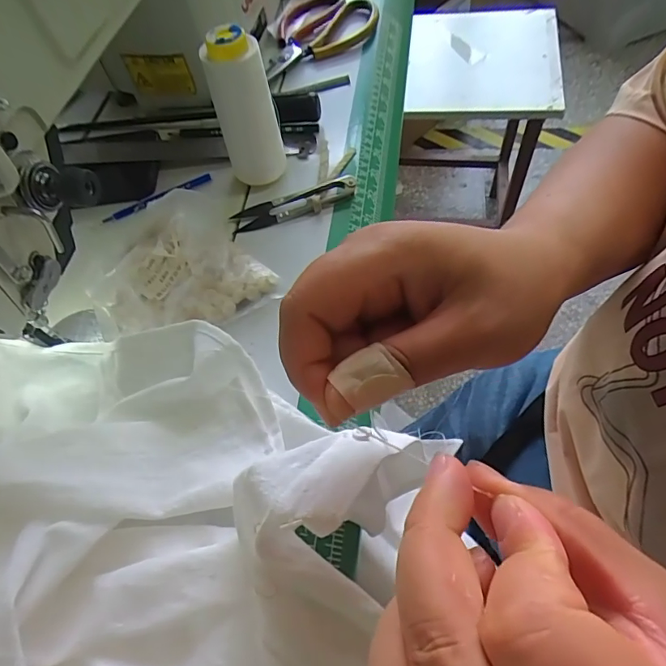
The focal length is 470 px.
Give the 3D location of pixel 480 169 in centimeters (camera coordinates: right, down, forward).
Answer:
(44.8, -49.8, 142.7)

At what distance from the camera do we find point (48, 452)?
0.812 feet

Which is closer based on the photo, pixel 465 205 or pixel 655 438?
pixel 655 438

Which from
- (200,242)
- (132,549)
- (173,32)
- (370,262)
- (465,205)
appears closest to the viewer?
(370,262)

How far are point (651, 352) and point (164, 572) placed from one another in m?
0.249

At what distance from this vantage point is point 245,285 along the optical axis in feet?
1.070

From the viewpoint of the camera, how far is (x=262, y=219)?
37.3cm

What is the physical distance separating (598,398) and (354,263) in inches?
7.65

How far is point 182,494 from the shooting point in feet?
0.796

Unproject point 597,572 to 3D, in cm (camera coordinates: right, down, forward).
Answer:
(6.9, 6.3, 12.3)

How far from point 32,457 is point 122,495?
0.174 feet

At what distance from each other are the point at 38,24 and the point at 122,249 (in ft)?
0.505

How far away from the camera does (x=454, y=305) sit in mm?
159

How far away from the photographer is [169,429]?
0.923 ft

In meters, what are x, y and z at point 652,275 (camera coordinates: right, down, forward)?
(0.155, -0.028, 0.227)

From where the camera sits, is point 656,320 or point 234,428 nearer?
point 656,320

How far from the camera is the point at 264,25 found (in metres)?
0.497

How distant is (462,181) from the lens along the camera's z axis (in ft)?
4.753

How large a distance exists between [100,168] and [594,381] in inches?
16.21

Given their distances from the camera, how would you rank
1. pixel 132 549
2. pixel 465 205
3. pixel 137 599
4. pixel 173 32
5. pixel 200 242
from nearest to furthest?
1. pixel 137 599
2. pixel 132 549
3. pixel 200 242
4. pixel 173 32
5. pixel 465 205

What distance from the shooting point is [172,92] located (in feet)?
1.452

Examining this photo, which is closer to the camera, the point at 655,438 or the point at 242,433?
the point at 655,438

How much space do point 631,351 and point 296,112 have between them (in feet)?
1.069
